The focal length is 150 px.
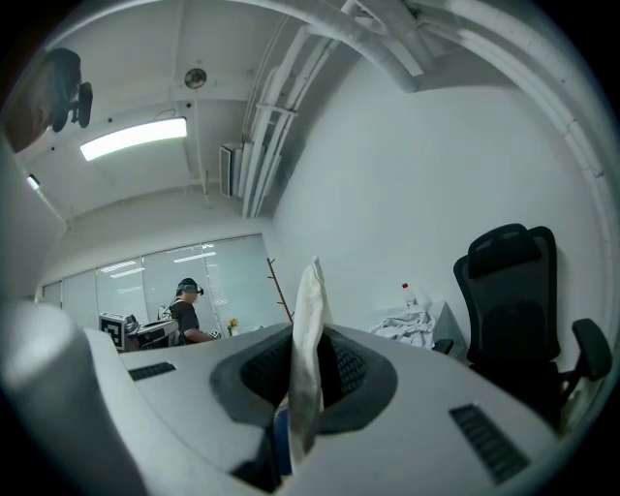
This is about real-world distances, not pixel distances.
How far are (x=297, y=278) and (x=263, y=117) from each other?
204.1 cm

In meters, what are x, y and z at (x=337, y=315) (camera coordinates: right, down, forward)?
(0.294, 0.724, 1.551)

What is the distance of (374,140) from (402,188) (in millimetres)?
406

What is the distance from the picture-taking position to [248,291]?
6.943 ft

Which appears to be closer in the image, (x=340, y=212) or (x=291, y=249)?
(x=340, y=212)

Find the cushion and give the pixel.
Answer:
[310, 320]

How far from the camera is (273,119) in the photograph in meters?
1.16

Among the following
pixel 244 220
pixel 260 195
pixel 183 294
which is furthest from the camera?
pixel 244 220

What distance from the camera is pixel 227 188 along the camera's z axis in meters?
1.84

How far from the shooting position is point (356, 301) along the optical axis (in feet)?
4.24

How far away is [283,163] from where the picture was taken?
6.360 feet

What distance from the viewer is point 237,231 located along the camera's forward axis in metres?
2.33

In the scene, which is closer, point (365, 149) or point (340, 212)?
point (365, 149)

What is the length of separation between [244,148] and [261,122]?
397 mm

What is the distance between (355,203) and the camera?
3.646 feet

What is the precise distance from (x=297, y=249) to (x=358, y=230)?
1.06 m

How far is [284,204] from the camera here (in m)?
2.13

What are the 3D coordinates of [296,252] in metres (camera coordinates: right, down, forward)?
(-0.205, 0.023, 2.068)
